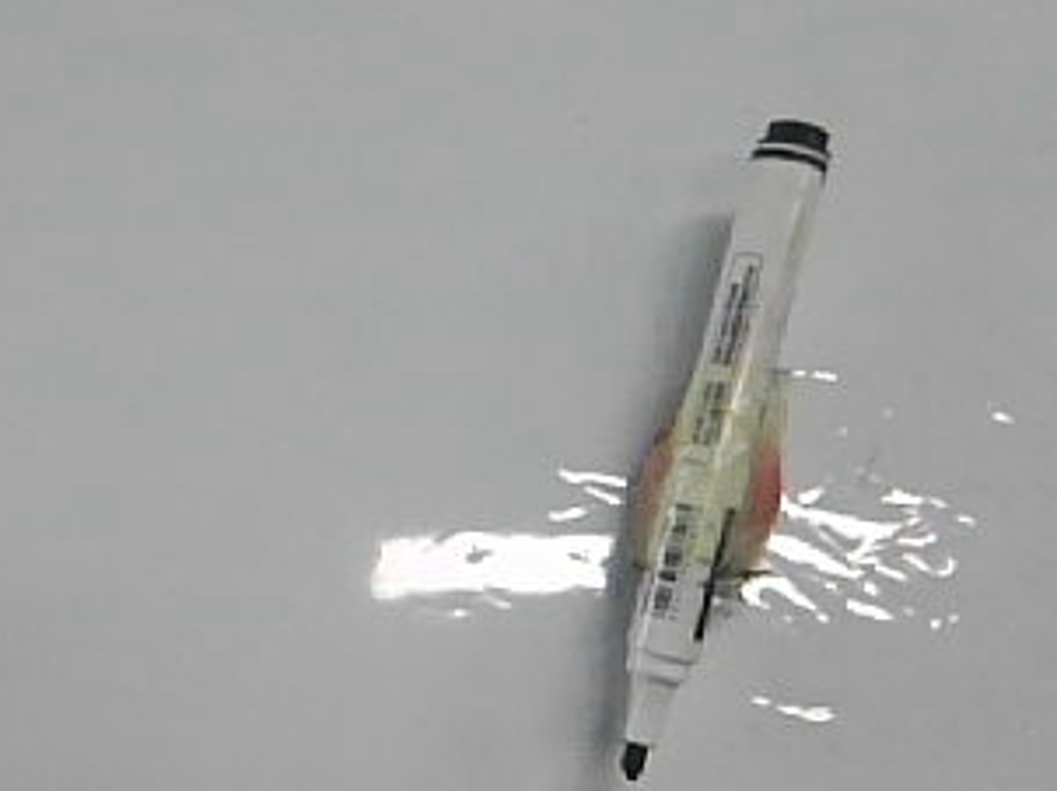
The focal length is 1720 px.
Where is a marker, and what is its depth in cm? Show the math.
Location: (712, 488)
Edge pixels: (655, 740), (793, 119)
Size in pixels = √((793 - 655)² + (740 - 119)²) = 636 px
Actual size ≈ 12.7 cm
Depth = focal length · actual size / size in pixels = 1720 · 12.7 / 636 = 34.3 cm
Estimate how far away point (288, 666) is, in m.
0.364
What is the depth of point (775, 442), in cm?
35.6
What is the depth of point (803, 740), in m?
0.366
